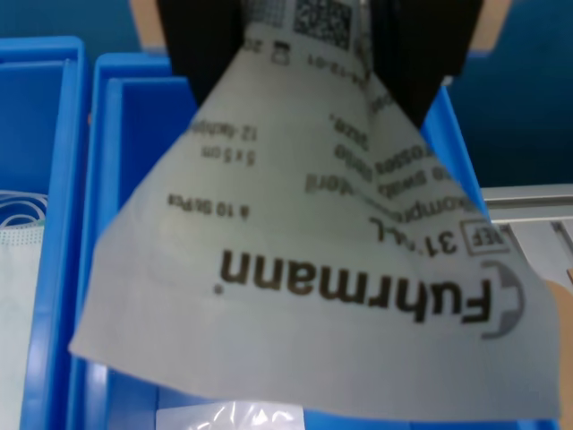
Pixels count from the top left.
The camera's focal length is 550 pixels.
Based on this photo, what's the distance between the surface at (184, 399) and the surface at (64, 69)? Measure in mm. 173 mm
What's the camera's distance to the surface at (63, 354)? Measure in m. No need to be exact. Maybe 0.18 m.
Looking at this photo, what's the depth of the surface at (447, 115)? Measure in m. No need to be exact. The depth is 0.23 m.
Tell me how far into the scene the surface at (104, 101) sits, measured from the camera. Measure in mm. Roughly 230 mm from the viewpoint.
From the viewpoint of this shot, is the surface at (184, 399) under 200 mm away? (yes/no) No.
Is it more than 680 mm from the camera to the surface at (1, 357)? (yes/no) No.
